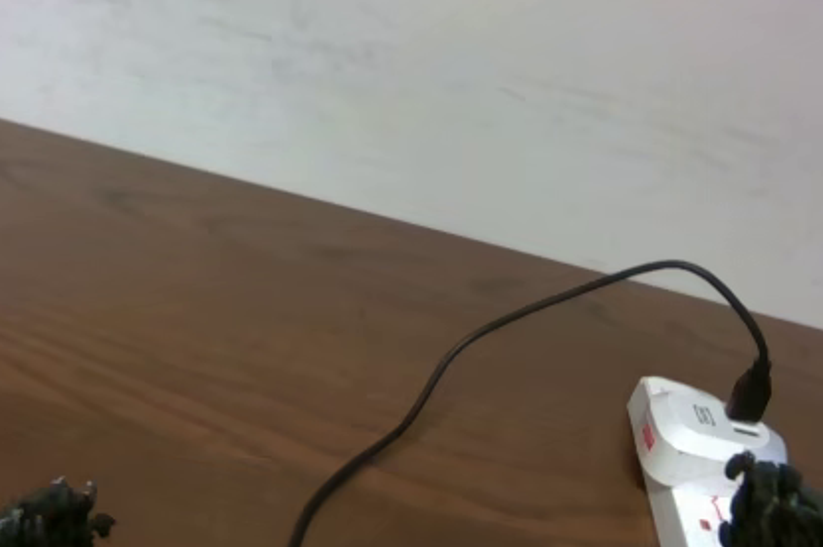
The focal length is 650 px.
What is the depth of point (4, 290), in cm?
41.6
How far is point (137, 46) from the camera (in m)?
0.602
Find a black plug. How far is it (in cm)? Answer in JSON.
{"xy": [752, 391], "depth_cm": 33.0}
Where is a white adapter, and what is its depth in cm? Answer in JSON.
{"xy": [687, 437], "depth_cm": 31.6}
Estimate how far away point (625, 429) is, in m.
0.398
